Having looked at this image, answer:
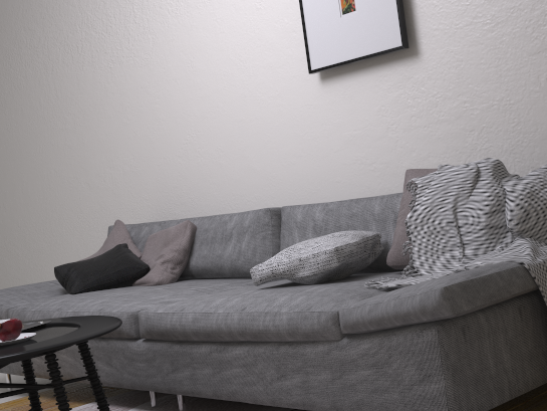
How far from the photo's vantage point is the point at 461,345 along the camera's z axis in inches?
98.5

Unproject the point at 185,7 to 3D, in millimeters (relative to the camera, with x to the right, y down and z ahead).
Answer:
(-488, -1091, 4899)

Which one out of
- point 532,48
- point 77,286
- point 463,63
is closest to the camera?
point 532,48

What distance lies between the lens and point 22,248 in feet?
21.5

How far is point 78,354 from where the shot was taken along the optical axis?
12.7ft

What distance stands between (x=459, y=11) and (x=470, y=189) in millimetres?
901

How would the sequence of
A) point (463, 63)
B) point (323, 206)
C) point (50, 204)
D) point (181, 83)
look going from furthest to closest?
point (50, 204) > point (181, 83) > point (323, 206) > point (463, 63)

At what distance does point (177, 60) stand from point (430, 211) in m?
2.29

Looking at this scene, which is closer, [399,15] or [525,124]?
[525,124]

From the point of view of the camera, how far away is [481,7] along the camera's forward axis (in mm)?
3554

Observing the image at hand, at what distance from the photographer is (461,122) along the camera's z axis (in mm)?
3680

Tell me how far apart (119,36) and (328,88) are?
5.73 feet

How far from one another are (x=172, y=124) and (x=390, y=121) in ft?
5.24

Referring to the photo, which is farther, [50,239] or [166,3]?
[50,239]

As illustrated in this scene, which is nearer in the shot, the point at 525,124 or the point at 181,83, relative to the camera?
the point at 525,124

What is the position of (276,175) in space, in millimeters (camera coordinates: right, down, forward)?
(15, -153, 4517)

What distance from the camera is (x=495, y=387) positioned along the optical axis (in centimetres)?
260

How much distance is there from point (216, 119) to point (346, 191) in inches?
39.1

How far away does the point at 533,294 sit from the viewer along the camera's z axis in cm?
280

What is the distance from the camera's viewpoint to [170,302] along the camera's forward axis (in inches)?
145

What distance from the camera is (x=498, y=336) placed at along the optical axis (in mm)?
2632

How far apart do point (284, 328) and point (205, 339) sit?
441mm

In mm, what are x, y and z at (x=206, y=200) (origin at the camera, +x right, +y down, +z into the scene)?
(-374, -28, 4947)
